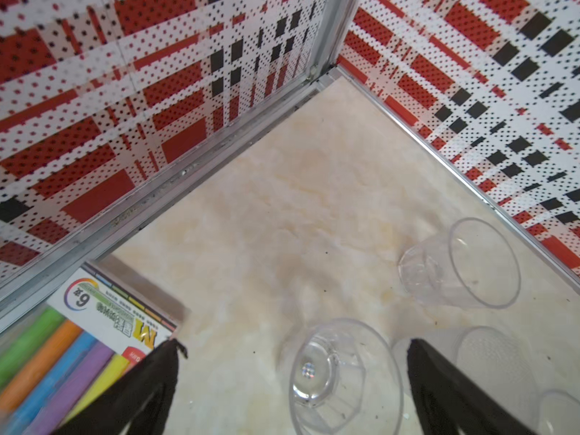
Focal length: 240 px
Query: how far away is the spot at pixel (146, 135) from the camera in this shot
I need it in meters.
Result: Roughly 0.269 m from the viewpoint.
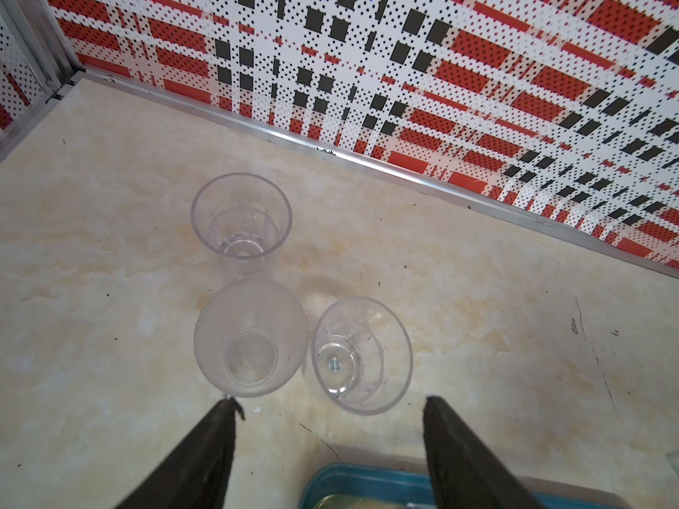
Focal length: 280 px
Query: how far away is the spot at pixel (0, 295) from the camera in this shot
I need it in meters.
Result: Roughly 0.243 m from the viewpoint.
